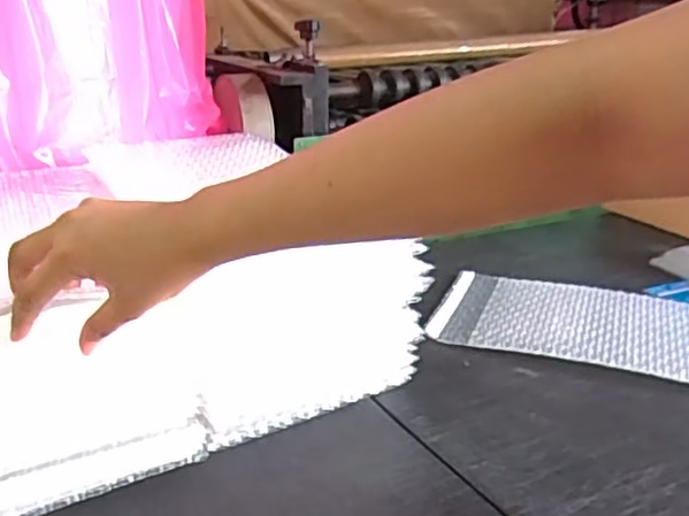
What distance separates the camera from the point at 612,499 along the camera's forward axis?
0.50 metres

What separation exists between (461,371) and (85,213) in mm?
373

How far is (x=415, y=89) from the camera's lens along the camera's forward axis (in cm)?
112.3

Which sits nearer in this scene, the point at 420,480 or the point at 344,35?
the point at 420,480

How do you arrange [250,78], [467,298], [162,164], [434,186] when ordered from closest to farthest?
1. [434,186]
2. [162,164]
3. [467,298]
4. [250,78]

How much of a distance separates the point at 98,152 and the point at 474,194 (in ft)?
1.47

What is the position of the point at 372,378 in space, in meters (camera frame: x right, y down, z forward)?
(0.022, 0.099, 0.600)

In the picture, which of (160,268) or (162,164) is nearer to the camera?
(160,268)

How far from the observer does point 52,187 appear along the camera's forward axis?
650 mm

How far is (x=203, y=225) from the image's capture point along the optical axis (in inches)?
16.05

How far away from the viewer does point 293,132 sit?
1.00 meters

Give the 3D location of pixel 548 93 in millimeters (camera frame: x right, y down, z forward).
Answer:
(84, -69, 315)

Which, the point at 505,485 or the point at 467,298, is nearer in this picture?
the point at 505,485

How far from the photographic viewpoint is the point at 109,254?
0.41m

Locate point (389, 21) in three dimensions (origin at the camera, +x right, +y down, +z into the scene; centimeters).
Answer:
(11.2, -61.0, 190.1)

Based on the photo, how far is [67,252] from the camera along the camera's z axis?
1.307 feet

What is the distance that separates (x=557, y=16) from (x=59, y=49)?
1817 millimetres

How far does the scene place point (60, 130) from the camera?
71.4 cm

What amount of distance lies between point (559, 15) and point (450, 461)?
1946mm

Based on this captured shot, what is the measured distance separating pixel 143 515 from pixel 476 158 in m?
0.32

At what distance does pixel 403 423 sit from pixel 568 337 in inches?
8.60

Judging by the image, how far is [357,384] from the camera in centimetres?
59.3

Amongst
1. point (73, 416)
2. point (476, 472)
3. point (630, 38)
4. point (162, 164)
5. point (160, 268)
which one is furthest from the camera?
point (162, 164)
